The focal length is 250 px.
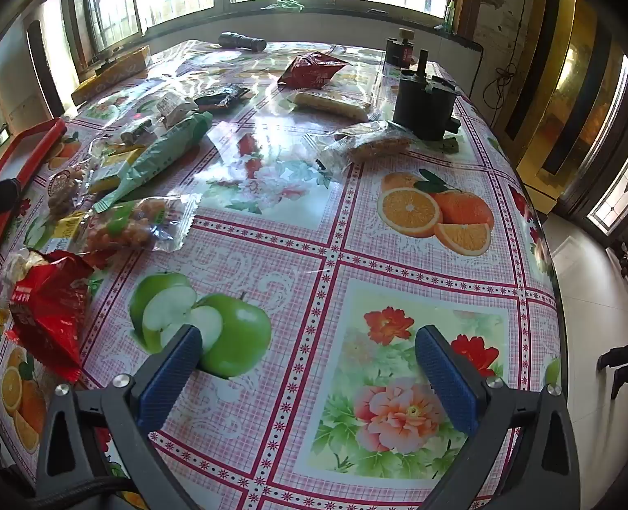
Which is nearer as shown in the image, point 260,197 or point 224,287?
point 224,287

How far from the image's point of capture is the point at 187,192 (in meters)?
0.165

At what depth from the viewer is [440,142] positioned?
0.688 ft

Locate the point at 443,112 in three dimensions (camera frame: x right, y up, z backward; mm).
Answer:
(123, 135, -187)

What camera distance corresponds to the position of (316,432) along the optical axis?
8.7cm

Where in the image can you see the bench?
[351, 242]

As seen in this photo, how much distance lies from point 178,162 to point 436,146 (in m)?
0.238

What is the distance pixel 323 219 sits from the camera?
0.498 ft

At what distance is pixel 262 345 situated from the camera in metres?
0.109

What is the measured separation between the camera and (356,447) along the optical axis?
0.083 metres

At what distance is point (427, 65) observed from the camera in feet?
1.318

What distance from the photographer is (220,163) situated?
0.602 ft

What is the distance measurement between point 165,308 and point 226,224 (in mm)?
63

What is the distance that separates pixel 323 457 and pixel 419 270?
0.107 meters

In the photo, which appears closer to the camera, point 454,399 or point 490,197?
point 454,399

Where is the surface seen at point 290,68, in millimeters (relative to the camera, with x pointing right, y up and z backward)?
(-29, 245, -264)

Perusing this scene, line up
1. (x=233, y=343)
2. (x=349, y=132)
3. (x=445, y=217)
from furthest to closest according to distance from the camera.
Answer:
(x=349, y=132), (x=445, y=217), (x=233, y=343)

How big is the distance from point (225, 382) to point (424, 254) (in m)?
0.127
